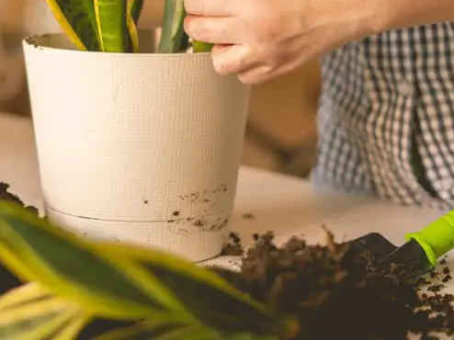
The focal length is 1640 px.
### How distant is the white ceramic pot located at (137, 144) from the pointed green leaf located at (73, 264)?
Approximately 0.32m

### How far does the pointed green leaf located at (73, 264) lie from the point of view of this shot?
Approximately 1.02m

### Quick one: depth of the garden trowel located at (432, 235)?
Approximately 1.33m

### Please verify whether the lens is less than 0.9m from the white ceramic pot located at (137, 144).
No

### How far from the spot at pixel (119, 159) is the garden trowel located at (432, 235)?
Approximately 0.26m

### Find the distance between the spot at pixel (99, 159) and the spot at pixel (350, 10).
Approximately 0.24m

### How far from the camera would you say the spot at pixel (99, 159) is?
Approximately 1.34m

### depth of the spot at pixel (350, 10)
Approximately 1.29m

